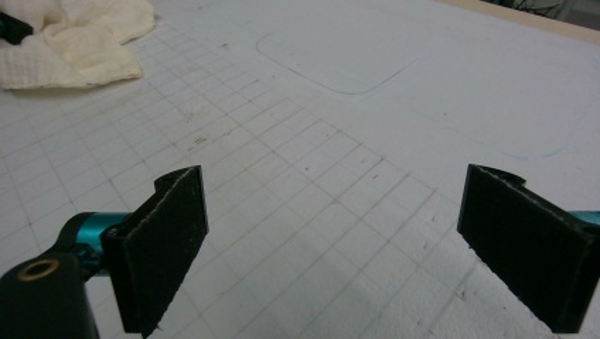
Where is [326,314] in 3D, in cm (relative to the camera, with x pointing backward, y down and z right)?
(-14.3, 6.8, 1.2)

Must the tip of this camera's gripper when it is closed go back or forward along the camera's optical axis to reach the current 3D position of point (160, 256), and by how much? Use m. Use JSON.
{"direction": "back", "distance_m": 0.039}

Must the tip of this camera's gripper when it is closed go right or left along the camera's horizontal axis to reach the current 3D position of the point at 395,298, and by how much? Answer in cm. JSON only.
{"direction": "right", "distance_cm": 3.7}

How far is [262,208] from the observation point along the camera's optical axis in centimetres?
18.3

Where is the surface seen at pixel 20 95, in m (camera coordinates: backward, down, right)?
(-0.277, -0.067, -0.252)

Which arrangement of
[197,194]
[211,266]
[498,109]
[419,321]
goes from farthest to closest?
1. [498,109]
2. [211,266]
3. [419,321]
4. [197,194]

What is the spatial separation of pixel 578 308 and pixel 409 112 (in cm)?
19.2

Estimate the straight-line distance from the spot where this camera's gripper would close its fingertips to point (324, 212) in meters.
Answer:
0.070

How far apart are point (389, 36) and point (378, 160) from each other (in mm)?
180

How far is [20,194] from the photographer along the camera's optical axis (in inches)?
7.84

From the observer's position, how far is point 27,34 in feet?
0.972

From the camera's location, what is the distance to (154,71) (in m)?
0.293

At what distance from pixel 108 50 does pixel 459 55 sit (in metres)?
0.352

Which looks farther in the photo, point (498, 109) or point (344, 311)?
point (498, 109)

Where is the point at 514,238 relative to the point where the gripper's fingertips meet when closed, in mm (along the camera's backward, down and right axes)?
(36, 11, 45)

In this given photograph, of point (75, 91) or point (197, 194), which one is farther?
point (75, 91)

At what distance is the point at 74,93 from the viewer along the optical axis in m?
0.274

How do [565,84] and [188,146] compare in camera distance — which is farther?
[565,84]

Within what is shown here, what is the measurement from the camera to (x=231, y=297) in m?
0.150

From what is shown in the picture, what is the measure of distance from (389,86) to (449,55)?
82 millimetres

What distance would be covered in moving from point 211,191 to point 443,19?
1.045 feet

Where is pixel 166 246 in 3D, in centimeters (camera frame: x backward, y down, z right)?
(-7.6, 1.9, -3.3)

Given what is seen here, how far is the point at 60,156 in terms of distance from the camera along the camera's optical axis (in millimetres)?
221

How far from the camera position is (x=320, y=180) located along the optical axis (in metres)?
0.196

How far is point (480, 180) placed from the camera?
0.293ft

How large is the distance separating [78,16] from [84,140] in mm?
200

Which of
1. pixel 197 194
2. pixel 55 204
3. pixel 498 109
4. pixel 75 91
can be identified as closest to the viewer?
pixel 197 194
